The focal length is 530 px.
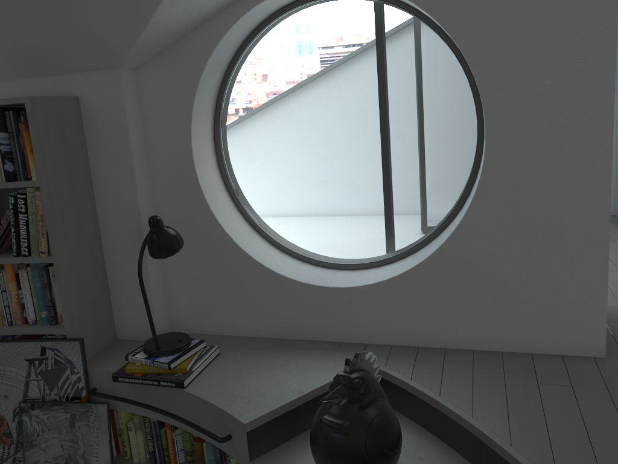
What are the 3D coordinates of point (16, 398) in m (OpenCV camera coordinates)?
(-1.51, 0.94, 2.77)

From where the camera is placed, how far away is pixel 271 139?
23.1 meters

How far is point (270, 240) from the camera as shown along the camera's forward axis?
3.08 meters

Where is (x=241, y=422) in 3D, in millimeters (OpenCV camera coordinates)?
(-270, 828, 2146)

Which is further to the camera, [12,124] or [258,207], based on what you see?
[258,207]

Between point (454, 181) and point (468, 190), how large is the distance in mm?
46839

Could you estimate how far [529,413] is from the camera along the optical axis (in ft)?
6.73

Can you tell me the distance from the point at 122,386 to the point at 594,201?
2.36 meters

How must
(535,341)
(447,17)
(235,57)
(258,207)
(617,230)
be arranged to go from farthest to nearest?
(258,207)
(617,230)
(235,57)
(535,341)
(447,17)

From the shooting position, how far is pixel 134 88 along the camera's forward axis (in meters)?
2.80

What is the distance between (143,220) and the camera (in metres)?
2.86

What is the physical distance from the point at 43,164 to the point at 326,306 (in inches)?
61.1

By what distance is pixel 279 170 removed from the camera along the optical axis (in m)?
23.3

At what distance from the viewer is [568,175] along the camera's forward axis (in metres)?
2.31

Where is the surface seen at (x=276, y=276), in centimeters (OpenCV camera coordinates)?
(-17, 32, 283)

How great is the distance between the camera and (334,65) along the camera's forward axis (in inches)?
881

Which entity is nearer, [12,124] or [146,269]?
[12,124]

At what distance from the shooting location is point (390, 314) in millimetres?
2685

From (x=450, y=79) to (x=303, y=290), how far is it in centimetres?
4746

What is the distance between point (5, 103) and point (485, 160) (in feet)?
7.32

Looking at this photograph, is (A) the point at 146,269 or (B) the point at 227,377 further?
(A) the point at 146,269

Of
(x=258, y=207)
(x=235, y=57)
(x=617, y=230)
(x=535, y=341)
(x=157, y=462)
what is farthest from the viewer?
(x=258, y=207)

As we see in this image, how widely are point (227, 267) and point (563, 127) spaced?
1.77 metres
